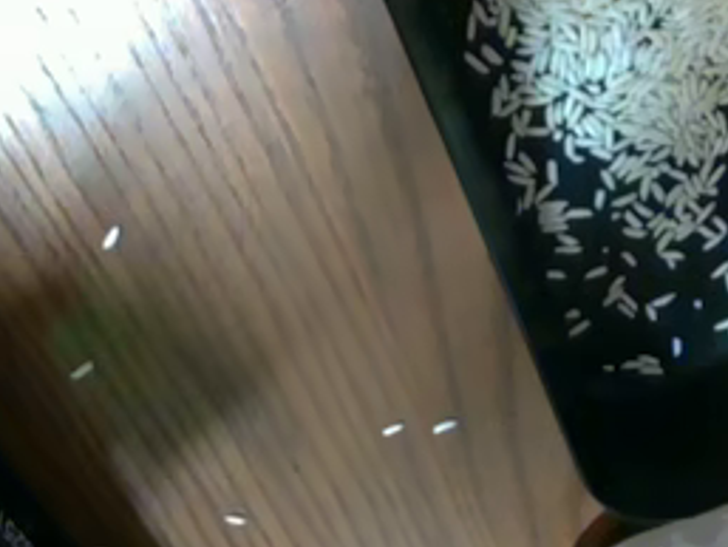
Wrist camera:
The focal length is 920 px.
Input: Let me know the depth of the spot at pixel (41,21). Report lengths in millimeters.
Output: I'd say 195 millimeters.
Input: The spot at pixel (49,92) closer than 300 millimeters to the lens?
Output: Yes
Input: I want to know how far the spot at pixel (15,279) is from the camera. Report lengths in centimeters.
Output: 22.7 centimeters, roughly.
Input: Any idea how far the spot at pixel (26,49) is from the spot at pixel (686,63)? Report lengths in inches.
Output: approx 5.6 inches
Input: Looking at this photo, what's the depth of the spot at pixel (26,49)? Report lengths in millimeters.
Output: I'd say 198 millimeters.
